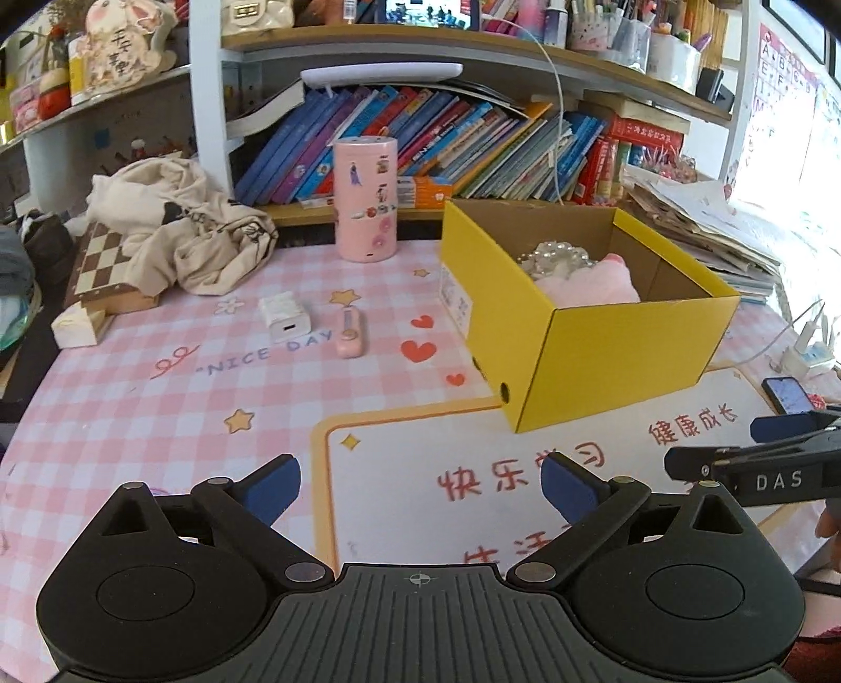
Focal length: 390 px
To slip past the pink plush at pixel (593, 287) without contact, should the gripper travel along the left or right part of the frame? -> left
To nest the pink plush at pixel (593, 287) onto the pink cylinder at pixel (366, 200), which horizontal direction must the pink plush at pixel (593, 287) move as the camera sees it: right or left? -> left
If the image were mirrored left to right before planning, on which side, left or right, would the white charger at pixel (287, 315) appear? -> right
